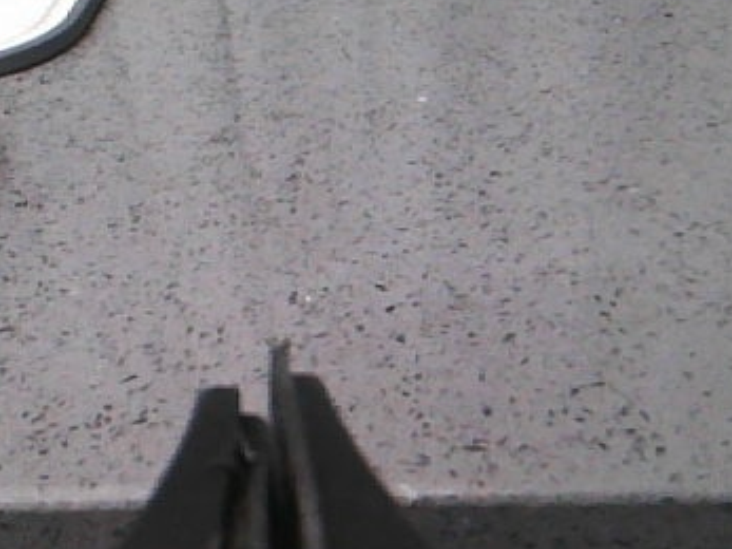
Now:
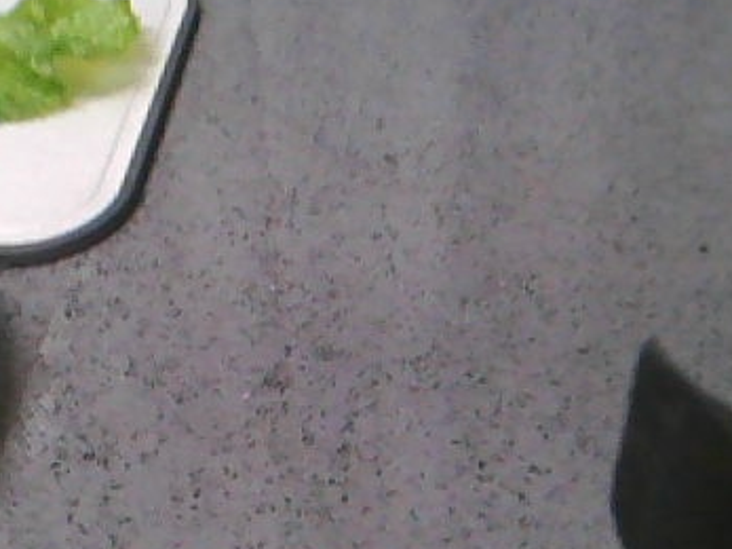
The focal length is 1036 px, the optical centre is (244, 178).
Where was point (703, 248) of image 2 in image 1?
[668, 14]
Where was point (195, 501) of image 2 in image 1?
[133, 225]
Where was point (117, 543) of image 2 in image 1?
[48, 261]
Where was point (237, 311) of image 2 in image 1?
[184, 94]
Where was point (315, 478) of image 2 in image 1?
[262, 199]
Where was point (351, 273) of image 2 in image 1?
[303, 60]
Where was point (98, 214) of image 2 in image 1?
[41, 34]
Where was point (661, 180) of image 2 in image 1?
out of view
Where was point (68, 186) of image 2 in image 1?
[13, 21]
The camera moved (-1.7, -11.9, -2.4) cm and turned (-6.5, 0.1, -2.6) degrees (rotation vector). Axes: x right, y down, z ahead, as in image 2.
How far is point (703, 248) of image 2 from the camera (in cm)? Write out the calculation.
Same point in image 1: (668, 14)
Lens distortion: small
Corrected for the turn = (668, 14) rotated by (6.5, -0.1, 2.6) degrees = (686, -89)
Shift in y = -89 - 248 = -337 px
Pixels from centre = -89 - 178 = -267 px
Depth = (focal length * move down - pixels from centre * move ahead) / shift = (1036 * (-11.9) - (-267) * (-2.4)) / (-337) = (-12328.4 - 640.8) / (-337) = -12969.2 / (-337) = 38.5 cm
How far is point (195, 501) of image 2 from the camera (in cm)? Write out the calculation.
Same point in image 1: (133, 225)
Lens distortion: small
Corrected for the turn = (133, 225) rotated by (6.5, -0.1, 2.6) degrees = (132, 102)
Shift in y = 102 - 501 = -399 px
Pixels from centre = 102 - 178 = -76 px
Depth = (focal length * move down - pixels from centre * move ahead) / shift = (1036 * (-11.9) - (-76) * (-2.4)) / (-399) = (-12328.4 - 182.4) / (-399) = -12510.8 / (-399) = 31.4 cm
